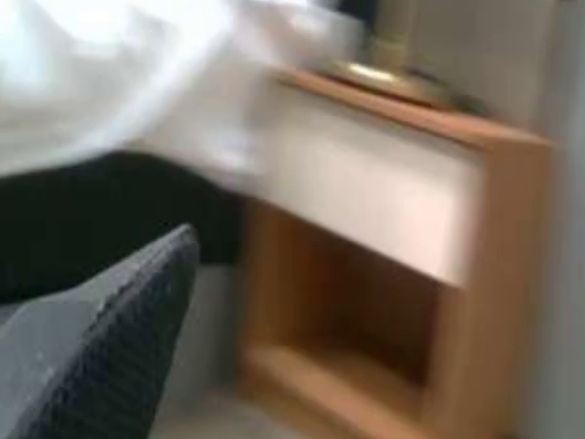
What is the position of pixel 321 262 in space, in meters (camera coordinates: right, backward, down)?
(0.057, -1.239, 0.062)

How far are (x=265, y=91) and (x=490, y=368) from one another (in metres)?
0.51

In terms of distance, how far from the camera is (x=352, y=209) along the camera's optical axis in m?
0.97

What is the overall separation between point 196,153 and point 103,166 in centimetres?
14.5

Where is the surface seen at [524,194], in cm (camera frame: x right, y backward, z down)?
(37.3, -97.9, -3.1)

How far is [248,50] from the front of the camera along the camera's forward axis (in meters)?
1.03

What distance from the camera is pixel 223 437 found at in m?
1.05

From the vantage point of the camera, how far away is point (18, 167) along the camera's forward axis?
754 millimetres

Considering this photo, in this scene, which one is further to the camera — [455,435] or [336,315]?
[336,315]

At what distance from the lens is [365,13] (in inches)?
49.42

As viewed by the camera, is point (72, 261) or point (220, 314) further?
point (220, 314)

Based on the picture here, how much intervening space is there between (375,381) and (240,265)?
285 mm

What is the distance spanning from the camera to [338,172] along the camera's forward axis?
0.99 metres

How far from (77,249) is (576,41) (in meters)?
0.82

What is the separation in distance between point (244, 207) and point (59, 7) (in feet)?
1.40

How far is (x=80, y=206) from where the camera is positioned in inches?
33.98

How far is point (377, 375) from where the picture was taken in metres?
1.16

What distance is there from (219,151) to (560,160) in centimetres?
58.6

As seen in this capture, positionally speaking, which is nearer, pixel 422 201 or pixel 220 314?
pixel 422 201

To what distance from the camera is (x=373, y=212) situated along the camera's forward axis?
949mm

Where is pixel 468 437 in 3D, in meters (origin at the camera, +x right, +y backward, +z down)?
(0.293, -1.027, 0.275)
